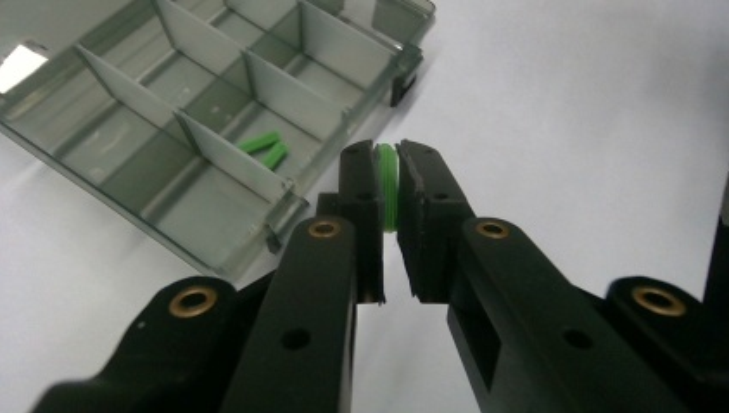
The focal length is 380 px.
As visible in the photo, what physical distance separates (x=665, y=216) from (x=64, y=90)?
1.239ft

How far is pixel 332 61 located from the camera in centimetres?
23.7

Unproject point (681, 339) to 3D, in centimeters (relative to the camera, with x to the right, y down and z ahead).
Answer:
(4.7, 2.0, 5.5)

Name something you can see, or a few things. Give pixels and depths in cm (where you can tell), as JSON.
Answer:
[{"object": "bright green ring", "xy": [389, 184]}, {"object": "organizer box", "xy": [215, 111], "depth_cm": 19.7}]

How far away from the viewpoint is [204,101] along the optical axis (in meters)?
0.184

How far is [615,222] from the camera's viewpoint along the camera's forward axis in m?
0.238

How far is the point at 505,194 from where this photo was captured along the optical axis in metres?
0.233

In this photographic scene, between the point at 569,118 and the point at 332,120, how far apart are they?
0.576 feet

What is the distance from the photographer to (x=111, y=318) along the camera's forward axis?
174 millimetres

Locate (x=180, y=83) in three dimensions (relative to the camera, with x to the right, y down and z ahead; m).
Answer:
(-0.111, -0.074, 0.225)

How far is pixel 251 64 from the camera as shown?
19.7cm

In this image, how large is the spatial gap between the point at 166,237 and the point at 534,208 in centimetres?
20.3

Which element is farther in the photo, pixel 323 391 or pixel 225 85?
pixel 225 85

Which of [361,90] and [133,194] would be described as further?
[361,90]

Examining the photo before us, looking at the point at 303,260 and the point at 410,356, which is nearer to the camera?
the point at 303,260

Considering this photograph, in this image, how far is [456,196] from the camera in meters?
0.087

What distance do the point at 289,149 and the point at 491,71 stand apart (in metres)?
0.158

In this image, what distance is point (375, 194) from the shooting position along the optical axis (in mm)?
87
